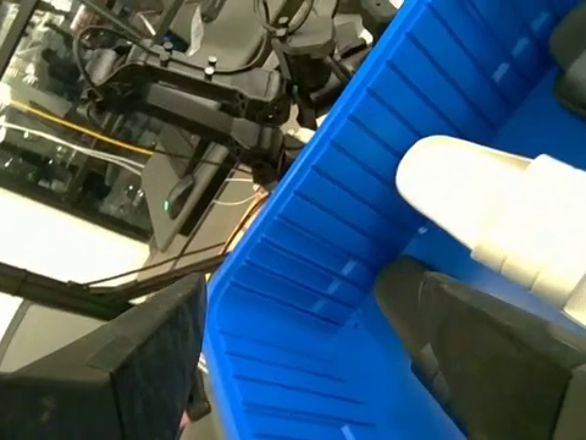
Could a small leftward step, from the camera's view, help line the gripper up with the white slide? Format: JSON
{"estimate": "no"}
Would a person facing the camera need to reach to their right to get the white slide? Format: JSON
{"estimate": "no"}
